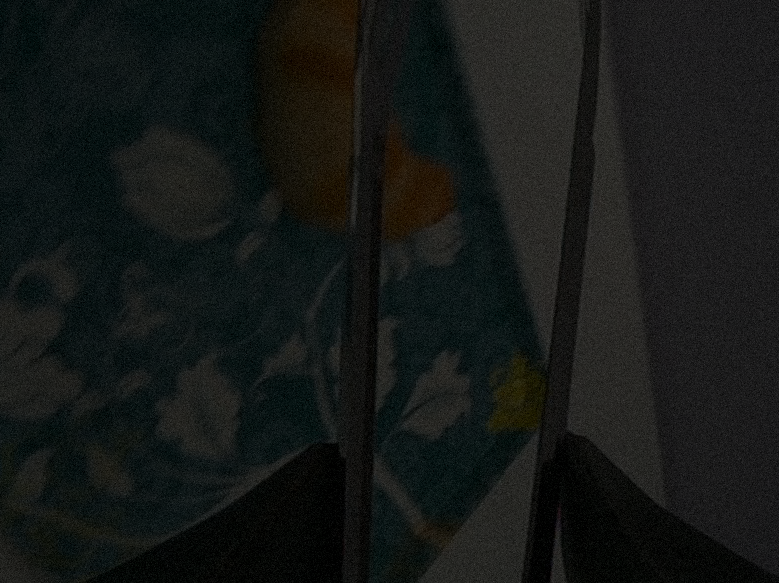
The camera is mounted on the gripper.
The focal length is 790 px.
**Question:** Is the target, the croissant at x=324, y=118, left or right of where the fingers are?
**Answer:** Left

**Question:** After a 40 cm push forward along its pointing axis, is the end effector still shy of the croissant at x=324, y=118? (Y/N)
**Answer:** N

